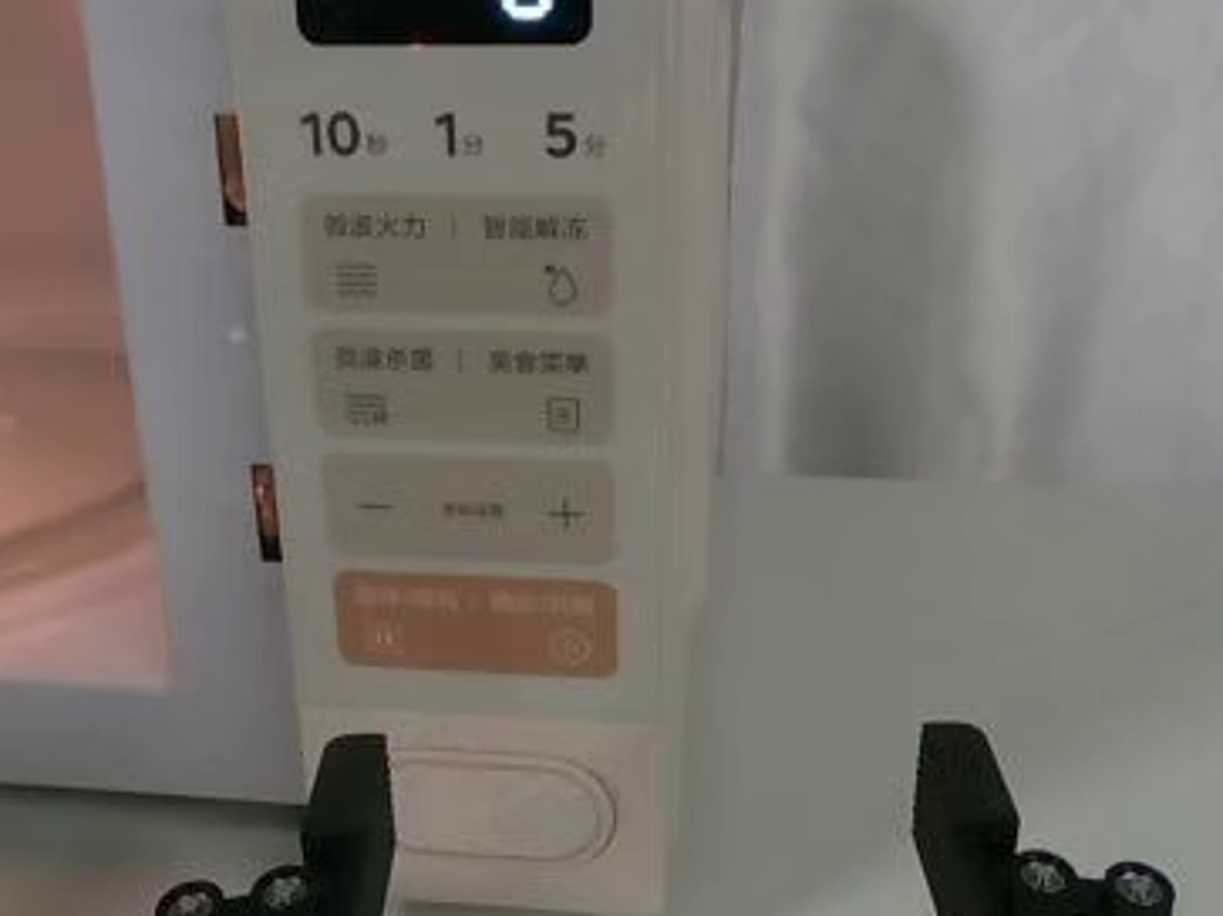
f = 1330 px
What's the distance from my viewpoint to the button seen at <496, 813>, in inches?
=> 11.4 inches from the camera.
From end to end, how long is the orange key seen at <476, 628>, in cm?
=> around 5.8 centimeters
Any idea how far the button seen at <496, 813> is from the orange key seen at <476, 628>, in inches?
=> ~1.9 inches
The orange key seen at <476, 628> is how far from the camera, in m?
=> Estimated at 0.274 meters.
